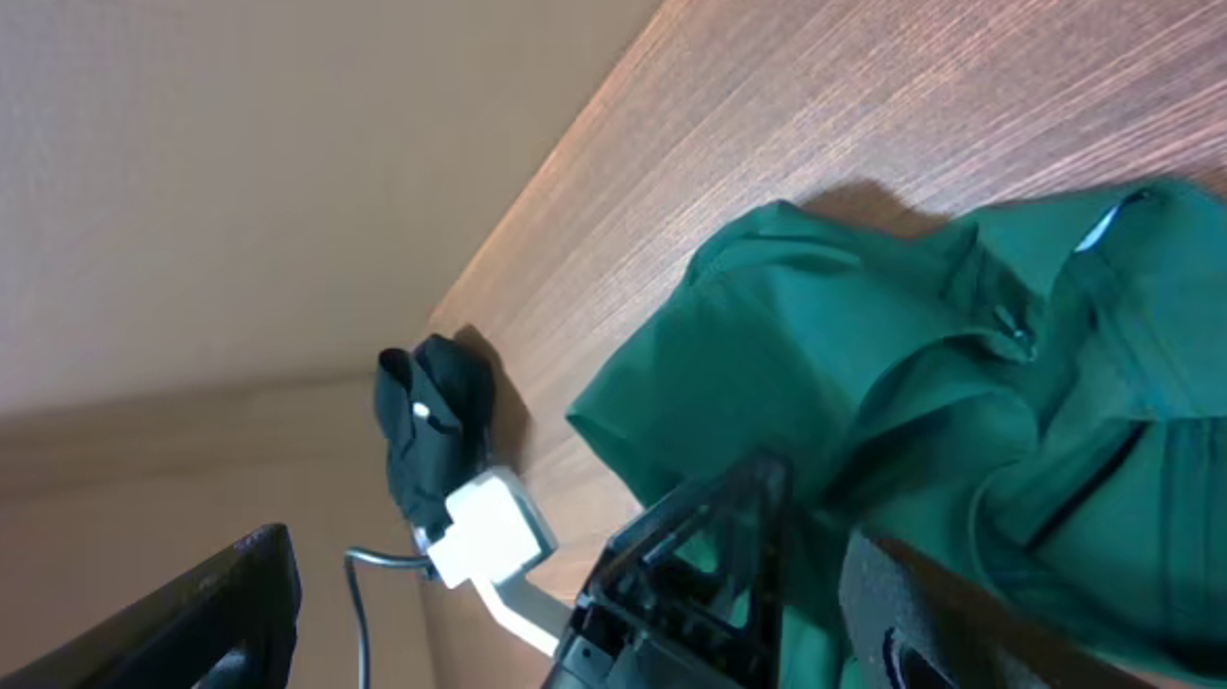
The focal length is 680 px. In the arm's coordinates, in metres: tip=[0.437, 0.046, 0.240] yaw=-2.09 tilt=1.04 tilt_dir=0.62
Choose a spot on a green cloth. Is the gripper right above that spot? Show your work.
Green cloth: at (994, 372)
Going straight down, the gripper lands at: (1188, 395)
Error right in the image ≈ -0.053 m
Error up in the image ≈ 0.002 m
Image right, in the arm's axes = (cos(yaw), sin(yaw)) = (cos(-2.09), sin(-2.09)) = (-0.496, -0.868)
Image up, in the arm's axes = (-sin(yaw), cos(yaw)) = (0.868, -0.496)
Move = error right × image right + error up × image up = -0.053 × (-0.496, -0.868) + 0.002 × (0.868, -0.496) = (0.028, 0.045) m
Goal = tip + move = (0.437, 0.046) + (0.028, 0.045) = (0.465, 0.091) m
Length of the move = √(0.028² + 0.045²) = 0.053 m
Lined up (within 0.02 m)? 0.053 ≥ 0.02, so no
